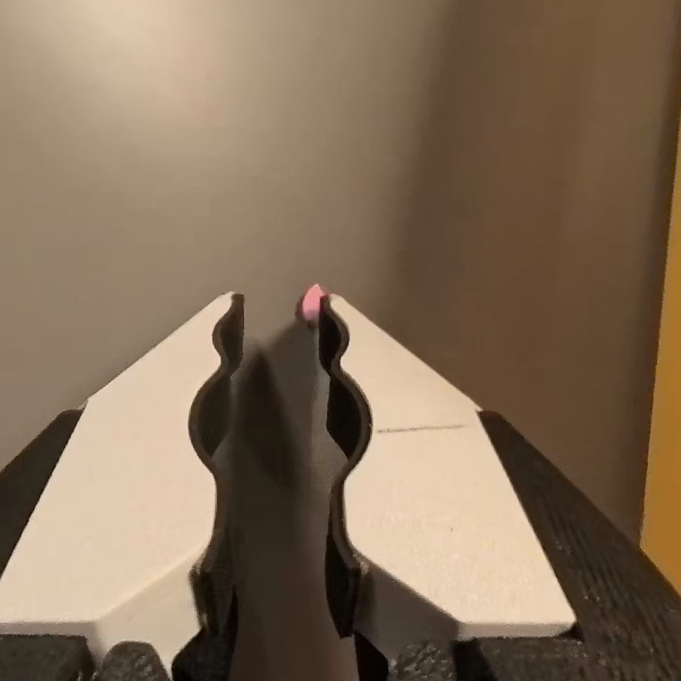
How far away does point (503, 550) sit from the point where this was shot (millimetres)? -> 74 mm
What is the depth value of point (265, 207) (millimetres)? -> 168 mm
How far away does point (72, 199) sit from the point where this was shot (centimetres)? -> 16.5 cm
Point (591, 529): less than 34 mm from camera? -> No
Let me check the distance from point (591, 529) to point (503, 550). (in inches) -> 0.5 in
